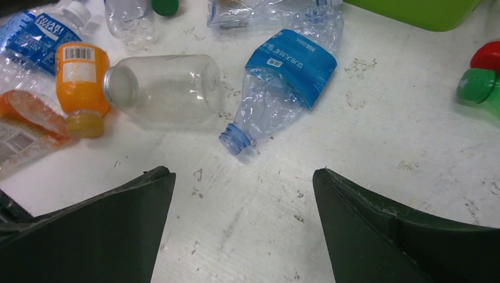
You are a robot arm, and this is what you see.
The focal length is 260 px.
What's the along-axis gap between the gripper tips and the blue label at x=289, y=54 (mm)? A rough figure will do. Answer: 174 millimetres ahead.
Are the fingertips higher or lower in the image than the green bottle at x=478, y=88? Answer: The fingertips are lower in the image.
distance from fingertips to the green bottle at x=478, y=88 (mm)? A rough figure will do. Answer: That's about 241 millimetres.
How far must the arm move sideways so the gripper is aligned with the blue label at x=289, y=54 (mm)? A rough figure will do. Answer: Should be 49 millimetres right.
